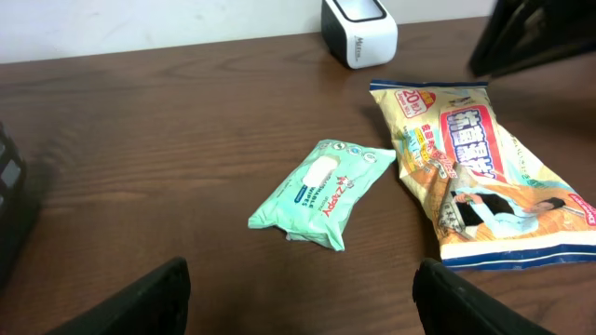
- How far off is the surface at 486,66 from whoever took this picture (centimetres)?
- approximately 21.4 cm
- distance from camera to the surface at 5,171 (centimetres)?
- approximately 22.1 cm
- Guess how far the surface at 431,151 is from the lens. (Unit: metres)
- approximately 0.276 m
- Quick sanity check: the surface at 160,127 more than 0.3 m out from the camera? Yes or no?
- yes
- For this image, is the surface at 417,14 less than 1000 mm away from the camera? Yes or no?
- yes
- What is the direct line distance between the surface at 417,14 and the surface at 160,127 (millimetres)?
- approximately 545 mm
